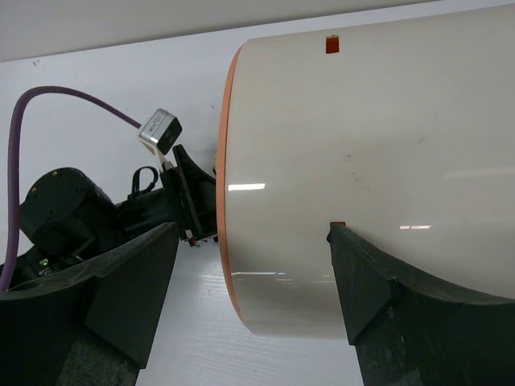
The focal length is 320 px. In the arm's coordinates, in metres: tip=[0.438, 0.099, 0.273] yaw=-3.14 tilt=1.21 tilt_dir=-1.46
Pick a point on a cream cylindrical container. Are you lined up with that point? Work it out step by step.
Cream cylindrical container: at (362, 161)
Spot straight below the gripper: (252, 231)
Error right in the image ≈ 0.052 m
Error up in the image ≈ 0.027 m
Image right, in the arm's axes = (cos(yaw), sin(yaw)) = (cos(-3.14), sin(-3.14)) = (-1.000, -0.002)
Image up, in the arm's axes = (-sin(yaw), cos(yaw)) = (0.002, -1.000)
Move = error right × image right + error up × image up = 0.052 × (-1.000, -0.002) + 0.027 × (0.002, -1.000) = (-0.052, -0.027) m
New position = tip + move = (0.438, 0.099) + (-0.052, -0.027) = (0.386, 0.072) m
Length of the move = √((-0.052)² + (-0.027)²) = 0.059 m
Lined up (within 0.02 m)? 0.059 ≥ 0.02, so no
